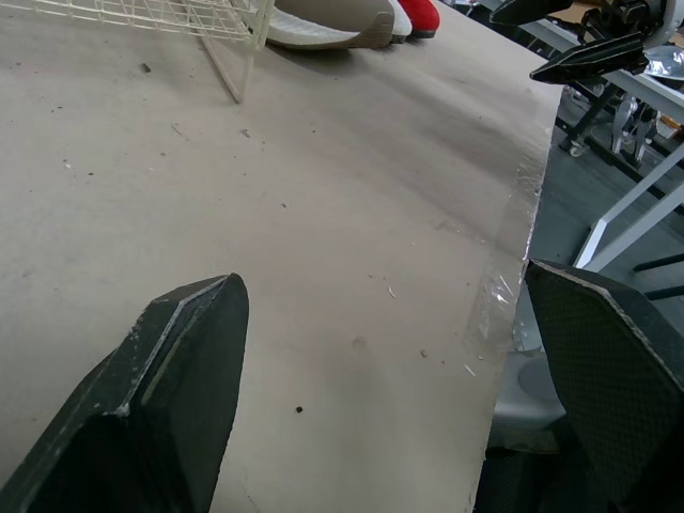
* **the spot at pixel (26, 227) camera depth:** 13 cm
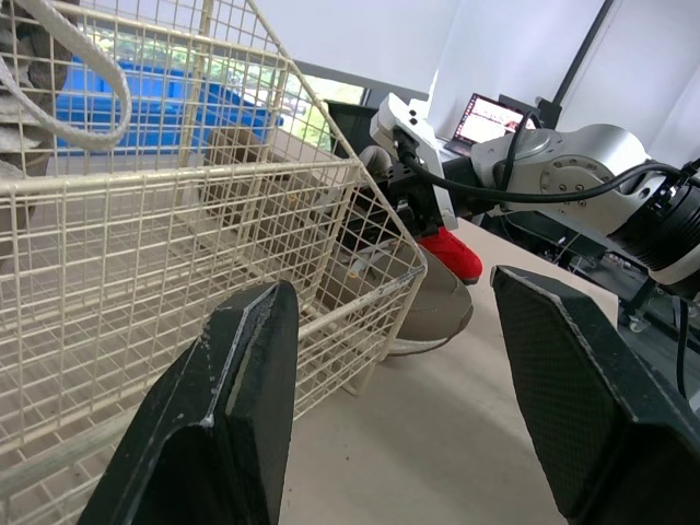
* **the spot at pixel (245, 498) camera depth:** 6 cm
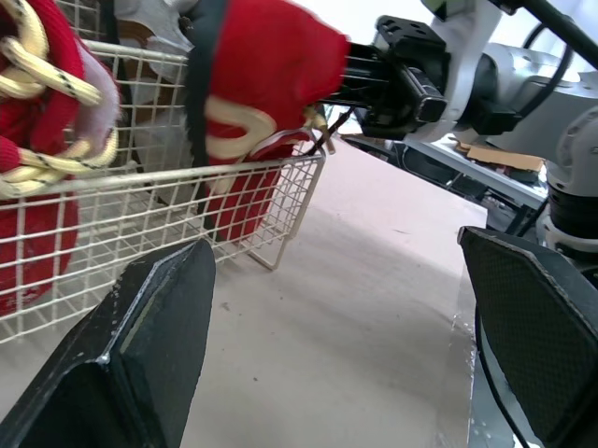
* **the spot at pixel (46, 184) camera depth:** 12 cm
